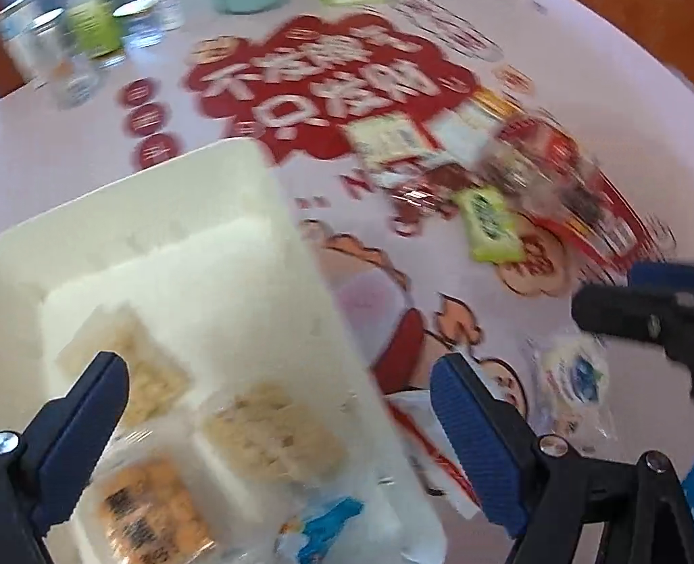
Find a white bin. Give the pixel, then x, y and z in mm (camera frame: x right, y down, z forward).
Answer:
[209, 207], at (-109, -59, 315)

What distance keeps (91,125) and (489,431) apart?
0.525 meters

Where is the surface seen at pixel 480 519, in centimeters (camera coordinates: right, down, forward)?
(9.9, 16.3, 24.5)

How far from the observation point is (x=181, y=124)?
408mm

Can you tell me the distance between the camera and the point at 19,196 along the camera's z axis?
0.361 m

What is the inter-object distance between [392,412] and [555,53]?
0.557 metres

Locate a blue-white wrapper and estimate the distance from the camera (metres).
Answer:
[311,539], 0.213 metres

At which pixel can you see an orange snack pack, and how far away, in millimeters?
(149, 525), 196 millimeters

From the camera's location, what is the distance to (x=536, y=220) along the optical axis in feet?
1.125

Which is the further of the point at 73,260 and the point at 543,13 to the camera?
the point at 543,13

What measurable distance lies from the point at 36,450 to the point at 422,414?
0.251m

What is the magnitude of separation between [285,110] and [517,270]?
286 millimetres

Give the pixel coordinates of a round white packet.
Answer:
(571, 376)

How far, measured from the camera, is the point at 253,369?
0.944 feet

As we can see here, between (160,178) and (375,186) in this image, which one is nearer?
(160,178)

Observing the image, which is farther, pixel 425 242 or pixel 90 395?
pixel 425 242

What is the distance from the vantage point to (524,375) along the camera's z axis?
0.959 ft

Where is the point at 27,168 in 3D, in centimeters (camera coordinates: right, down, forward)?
(-38.6, -13.5, 38.3)

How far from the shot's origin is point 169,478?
8.51 inches

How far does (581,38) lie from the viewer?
1.752 feet

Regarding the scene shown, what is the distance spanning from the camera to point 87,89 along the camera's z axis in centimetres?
43.7
